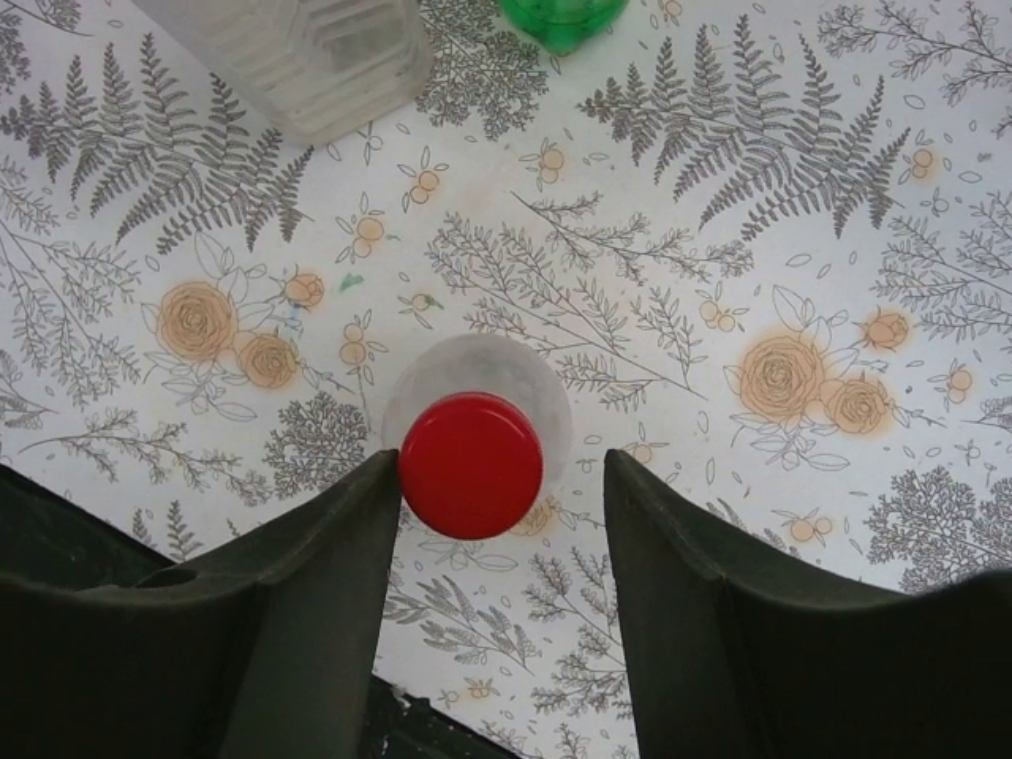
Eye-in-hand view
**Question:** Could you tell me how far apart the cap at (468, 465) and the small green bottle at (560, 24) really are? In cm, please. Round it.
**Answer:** 22

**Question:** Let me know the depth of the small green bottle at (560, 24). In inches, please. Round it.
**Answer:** 10

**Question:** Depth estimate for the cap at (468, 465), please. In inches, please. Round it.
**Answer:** 5

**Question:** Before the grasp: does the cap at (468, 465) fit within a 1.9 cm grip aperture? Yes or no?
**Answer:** no

